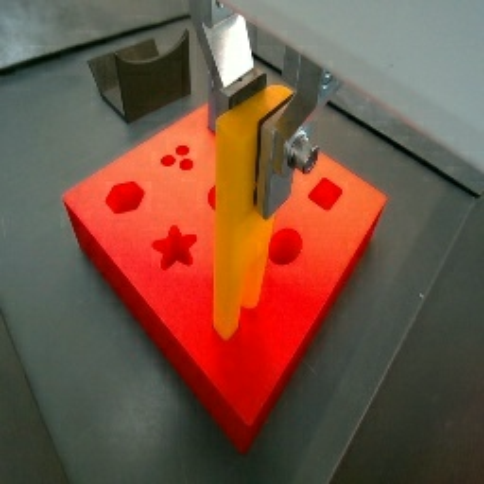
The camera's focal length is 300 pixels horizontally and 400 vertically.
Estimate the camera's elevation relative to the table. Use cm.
23.9 centimeters
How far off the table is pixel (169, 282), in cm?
4.2 centimeters
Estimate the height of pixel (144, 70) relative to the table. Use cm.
4.9 centimeters
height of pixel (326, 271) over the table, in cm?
3.8 centimeters
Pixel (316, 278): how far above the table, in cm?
3.9 centimeters
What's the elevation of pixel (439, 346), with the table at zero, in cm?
4.0 centimeters
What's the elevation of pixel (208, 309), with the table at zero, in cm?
4.2 centimeters
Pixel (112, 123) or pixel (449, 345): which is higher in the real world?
pixel (449, 345)
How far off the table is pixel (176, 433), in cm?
0.0 centimeters
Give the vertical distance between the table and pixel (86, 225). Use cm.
4.3 centimeters
